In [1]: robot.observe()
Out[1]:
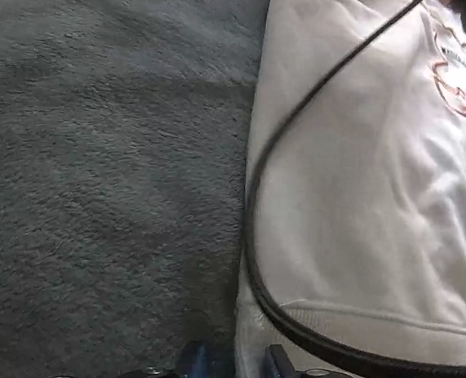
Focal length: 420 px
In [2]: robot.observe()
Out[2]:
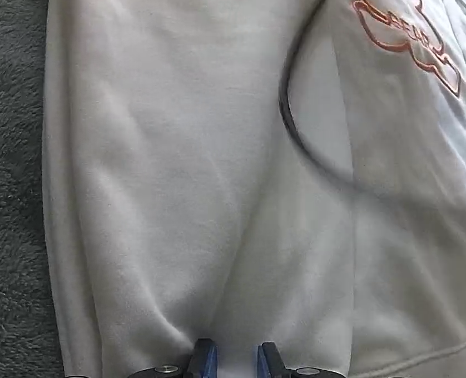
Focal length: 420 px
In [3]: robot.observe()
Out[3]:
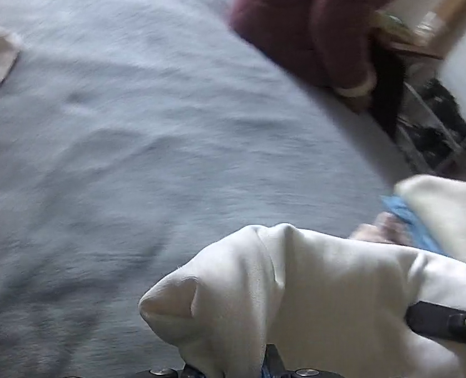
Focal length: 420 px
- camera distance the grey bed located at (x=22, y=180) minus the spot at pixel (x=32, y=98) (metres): -0.09
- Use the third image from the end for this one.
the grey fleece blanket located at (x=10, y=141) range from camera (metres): 0.14
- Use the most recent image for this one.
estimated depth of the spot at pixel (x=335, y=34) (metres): 0.79
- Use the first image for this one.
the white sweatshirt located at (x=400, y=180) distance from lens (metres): 0.24
